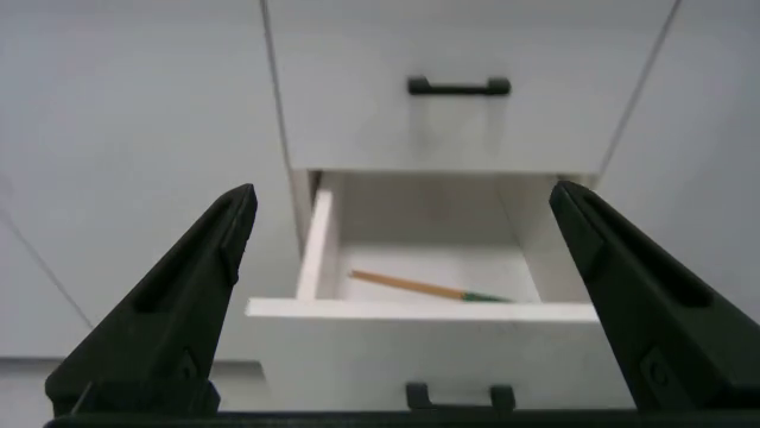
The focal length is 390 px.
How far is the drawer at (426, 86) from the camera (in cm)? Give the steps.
Physical span ≈ 36.9 cm
Opposite edges: (280, 86), (634, 86)
Span in pixels = 634 - 280 = 354 px
Depth = focal length * physical span / span in pixels = 390 * 36.9 / 354 = 40.7 cm
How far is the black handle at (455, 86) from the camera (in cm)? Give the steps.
Physical span ≈ 10.3 cm
Opposite edges: (407, 86), (511, 86)
Span in pixels = 511 - 407 = 104 px
Depth = focal length * physical span / span in pixels = 390 * 10.3 / 104 = 38.6 cm
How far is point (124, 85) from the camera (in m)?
0.40
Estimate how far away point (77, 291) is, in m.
0.60
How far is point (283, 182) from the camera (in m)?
0.47
